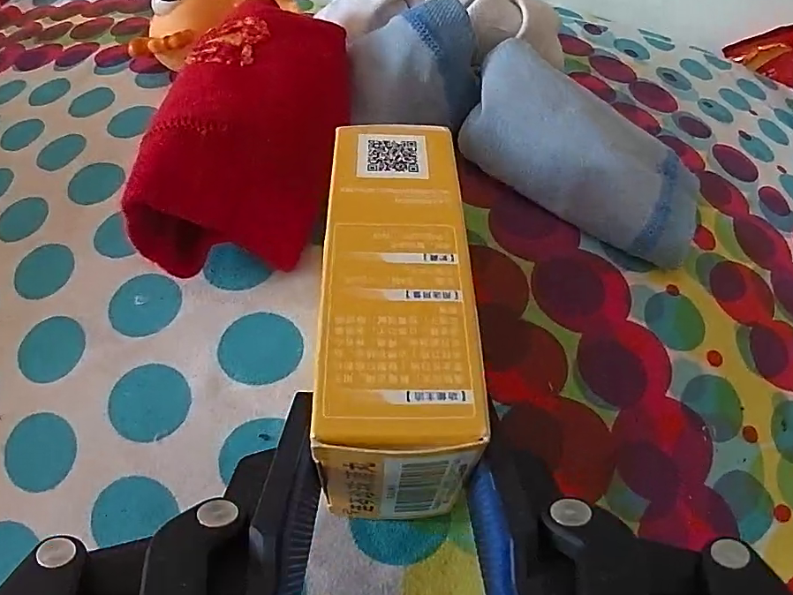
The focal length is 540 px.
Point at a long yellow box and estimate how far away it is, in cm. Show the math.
Pixel: (398, 291)
Opposite edges: (318, 321), (478, 321)
Size in pixels = 478 − 318 = 160 px
Actual size ≈ 3.0 cm
Distance = focal length × actual size ÷ size in pixels = 540 × 3.0 ÷ 160 = 10.1 cm
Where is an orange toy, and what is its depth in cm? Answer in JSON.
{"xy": [195, 18], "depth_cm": 20.5}
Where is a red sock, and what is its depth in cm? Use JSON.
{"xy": [244, 150], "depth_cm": 14.5}
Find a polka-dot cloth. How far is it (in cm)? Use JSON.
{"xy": [58, 344], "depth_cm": 14.3}
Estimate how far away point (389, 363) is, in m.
0.10
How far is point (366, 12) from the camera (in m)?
0.20
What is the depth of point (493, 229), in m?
0.18
